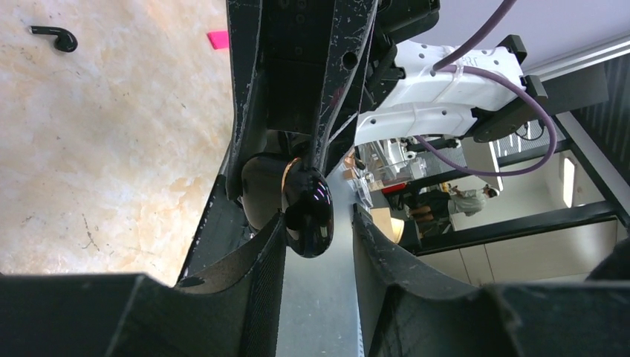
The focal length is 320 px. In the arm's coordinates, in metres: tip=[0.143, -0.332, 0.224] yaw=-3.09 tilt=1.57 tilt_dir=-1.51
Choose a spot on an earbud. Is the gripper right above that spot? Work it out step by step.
Earbud: at (66, 44)
Where the gripper would land: (60, 299)
Gap right in the picture ≈ -0.102 m
Gap up in the picture ≈ 0.183 m
Picture right, in the arm's axes = (cos(yaw), sin(yaw)) = (cos(-3.09), sin(-3.09)) = (-0.999, -0.052)
Picture up, in the arm's axes = (-sin(yaw), cos(yaw)) = (0.052, -0.999)
Move = gap right × picture right + gap up × picture up = -0.102 × (-0.999, -0.052) + 0.183 × (0.052, -0.999) = (0.111, -0.178) m
Target = tip + move = (0.143, -0.332) + (0.111, -0.178) = (0.254, -0.510) m
Distance to move = √(0.111² + (-0.178)²) = 0.210 m
Lined up (within 0.02 m)? 0.210 ≥ 0.02, so no
